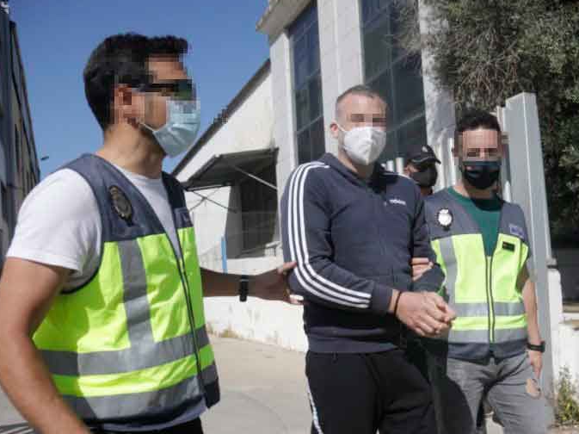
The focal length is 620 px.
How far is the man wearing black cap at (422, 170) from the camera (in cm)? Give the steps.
Edges: (406, 158), (433, 190)
Real size ≈ 31.0 cm
Apparent size = √((433 - 406)² + (190 - 158)²) = 42 px
Distance from the camera = focal length × real size / apparent size = 620 × 31.0 / 42 = 457.6 cm
